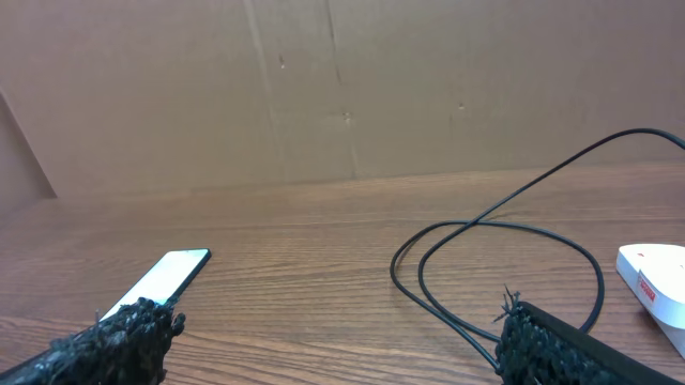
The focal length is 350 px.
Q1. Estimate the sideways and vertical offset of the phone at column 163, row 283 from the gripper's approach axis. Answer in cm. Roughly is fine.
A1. 23 cm left, 22 cm down

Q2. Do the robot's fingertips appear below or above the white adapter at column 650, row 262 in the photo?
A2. below

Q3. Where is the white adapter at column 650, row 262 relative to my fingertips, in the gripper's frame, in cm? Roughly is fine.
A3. 27 cm right, 11 cm down, 17 cm forward

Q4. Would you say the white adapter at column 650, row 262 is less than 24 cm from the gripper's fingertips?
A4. no

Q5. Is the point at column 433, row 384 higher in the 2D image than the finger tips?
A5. no

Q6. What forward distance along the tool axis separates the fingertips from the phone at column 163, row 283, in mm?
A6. about 280 mm

